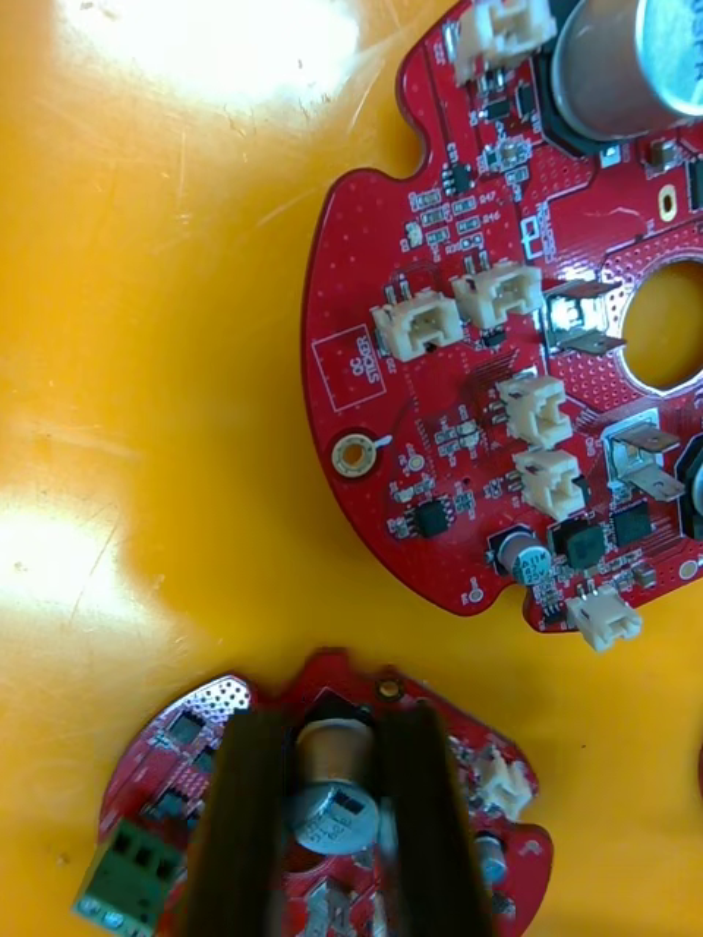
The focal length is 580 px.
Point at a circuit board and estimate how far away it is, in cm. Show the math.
Location: (432, 447)
Edges: (502, 71), (502, 590)
Size in the image = 590 - 71 = 519 px
Physical size ≈ 7.0 cm
Depth = focal length * physical size / size in the image = 580 * 7.0 / 519 = 7.8 cm
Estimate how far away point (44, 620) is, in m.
0.102
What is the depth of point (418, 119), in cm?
6.5
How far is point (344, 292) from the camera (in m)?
0.069
